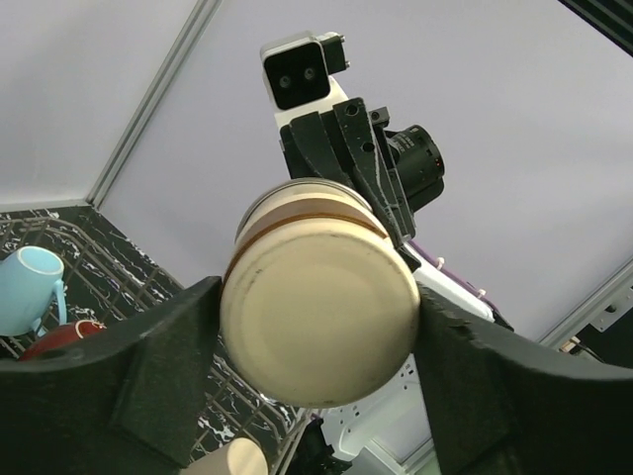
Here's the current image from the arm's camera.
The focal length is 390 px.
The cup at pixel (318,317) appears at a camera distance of 5 inches.
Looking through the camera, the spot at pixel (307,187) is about 6 inches away.
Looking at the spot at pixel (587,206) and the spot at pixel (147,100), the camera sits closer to the spot at pixel (587,206).
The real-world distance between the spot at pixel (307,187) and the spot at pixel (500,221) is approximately 29 inches.
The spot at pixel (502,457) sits 3 inches from the camera.
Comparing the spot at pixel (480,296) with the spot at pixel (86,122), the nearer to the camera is the spot at pixel (480,296).
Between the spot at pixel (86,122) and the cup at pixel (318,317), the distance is 36 inches.
